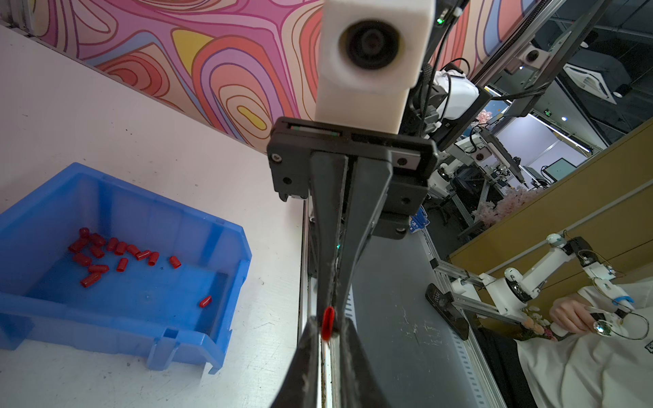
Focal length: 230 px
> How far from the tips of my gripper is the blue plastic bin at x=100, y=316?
approx 23.7 cm
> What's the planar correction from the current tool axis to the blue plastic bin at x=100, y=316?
left 20.4 cm / down 9.2 cm
